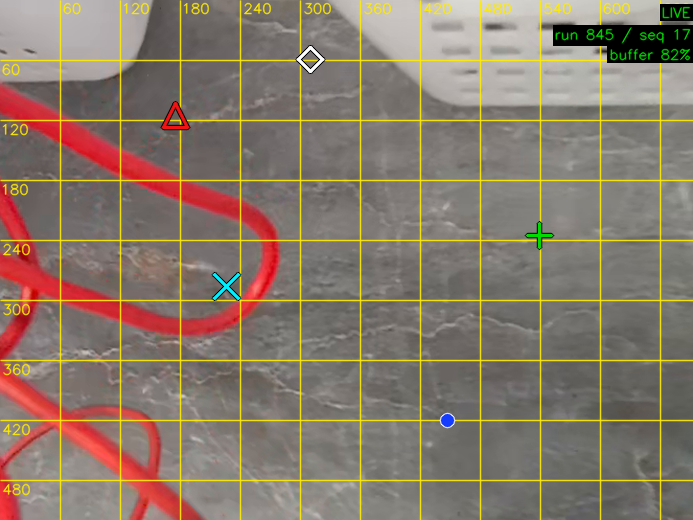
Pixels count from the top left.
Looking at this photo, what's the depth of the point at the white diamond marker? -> 0.229 m
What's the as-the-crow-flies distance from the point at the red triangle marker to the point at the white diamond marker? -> 0.049 m
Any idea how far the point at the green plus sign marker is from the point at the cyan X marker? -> 0.091 m
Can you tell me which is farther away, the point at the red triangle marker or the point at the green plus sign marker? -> The point at the red triangle marker
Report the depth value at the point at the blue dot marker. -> 0.183 m
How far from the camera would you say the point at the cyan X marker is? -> 0.212 m
